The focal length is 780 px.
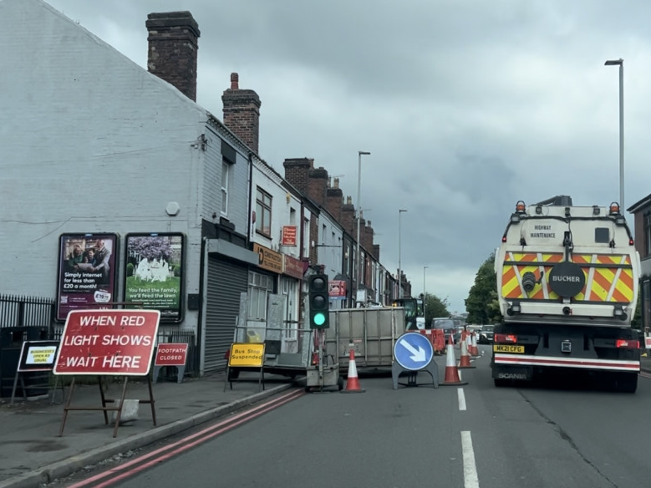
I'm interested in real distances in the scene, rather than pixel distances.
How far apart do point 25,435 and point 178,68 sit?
44.9ft

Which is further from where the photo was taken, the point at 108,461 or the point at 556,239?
the point at 556,239

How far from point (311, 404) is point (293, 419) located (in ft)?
7.60

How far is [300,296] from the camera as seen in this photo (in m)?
31.5

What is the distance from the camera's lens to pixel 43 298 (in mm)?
18900

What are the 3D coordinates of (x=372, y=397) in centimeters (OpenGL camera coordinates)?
(90, -297, -1516)

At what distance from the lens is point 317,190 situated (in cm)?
3950

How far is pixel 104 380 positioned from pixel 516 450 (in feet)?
27.7

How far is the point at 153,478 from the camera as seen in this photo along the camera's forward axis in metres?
7.66

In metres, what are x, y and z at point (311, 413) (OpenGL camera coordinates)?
(-0.23, -2.76, -12.73)

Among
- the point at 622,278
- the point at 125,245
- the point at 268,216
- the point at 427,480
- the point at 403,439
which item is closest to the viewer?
the point at 427,480

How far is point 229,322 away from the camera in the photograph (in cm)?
2227

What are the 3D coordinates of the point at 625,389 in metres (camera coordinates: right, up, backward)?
(6.19, -3.01, -16.28)

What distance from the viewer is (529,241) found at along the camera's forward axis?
15.7m

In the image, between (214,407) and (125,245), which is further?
(125,245)

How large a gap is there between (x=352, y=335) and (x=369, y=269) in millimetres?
35968

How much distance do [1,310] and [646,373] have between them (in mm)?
18453

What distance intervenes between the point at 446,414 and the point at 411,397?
284 centimetres

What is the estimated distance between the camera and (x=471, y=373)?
21.1m

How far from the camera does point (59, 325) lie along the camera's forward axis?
19281mm

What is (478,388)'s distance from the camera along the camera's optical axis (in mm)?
16403

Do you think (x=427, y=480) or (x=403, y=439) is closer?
(x=427, y=480)

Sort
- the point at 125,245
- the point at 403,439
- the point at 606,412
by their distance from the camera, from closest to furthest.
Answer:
the point at 403,439 → the point at 606,412 → the point at 125,245
